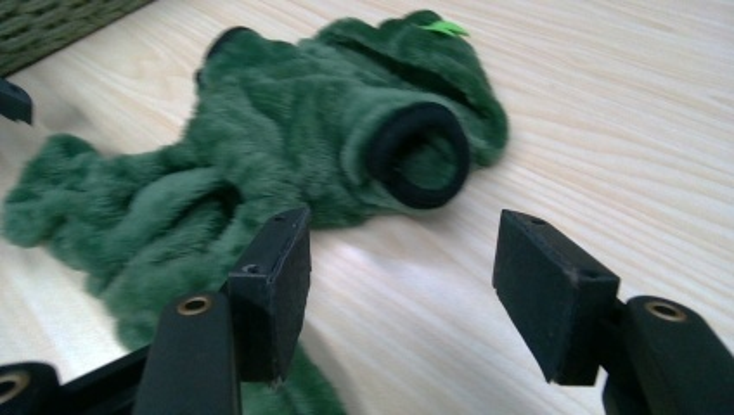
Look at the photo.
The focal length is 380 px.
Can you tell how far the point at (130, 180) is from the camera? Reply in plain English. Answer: The camera sees the point at (130, 180) at a depth of 17.2 centimetres.
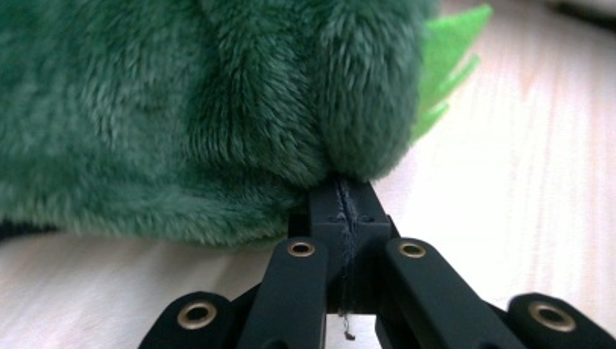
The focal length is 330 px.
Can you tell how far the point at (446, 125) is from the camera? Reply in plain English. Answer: The camera sees the point at (446, 125) at a depth of 15.9 centimetres.
